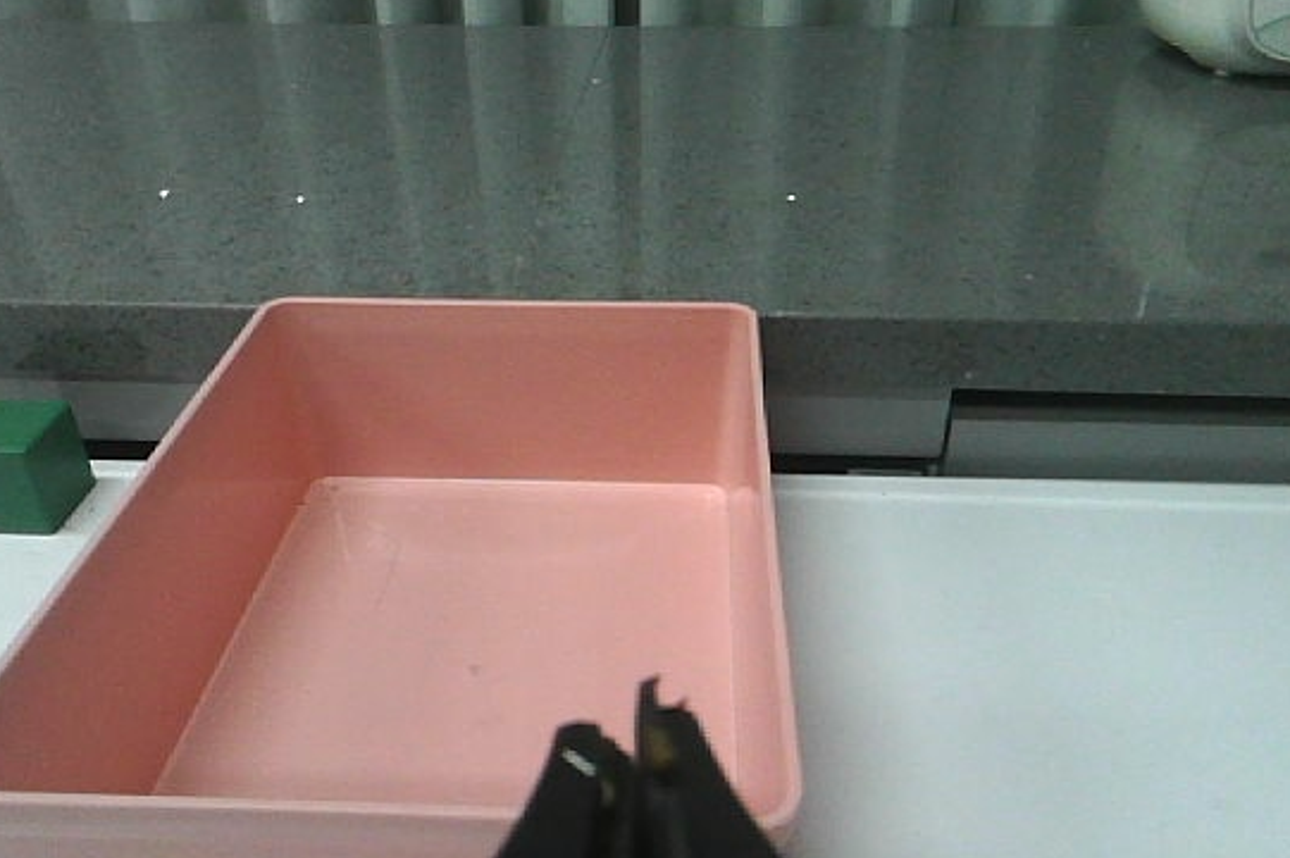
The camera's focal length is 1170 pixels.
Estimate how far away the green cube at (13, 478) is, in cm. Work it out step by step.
Real size ~ 6.6 cm
Edge pixels: (13, 401), (13, 532)
Size in the image = 532 - 401 = 131 px
Depth = focal length * real size / size in the image = 1170 * 6.6 / 131 = 58.9 cm
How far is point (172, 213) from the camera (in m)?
0.71
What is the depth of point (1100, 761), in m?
0.45
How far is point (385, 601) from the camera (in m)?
0.53
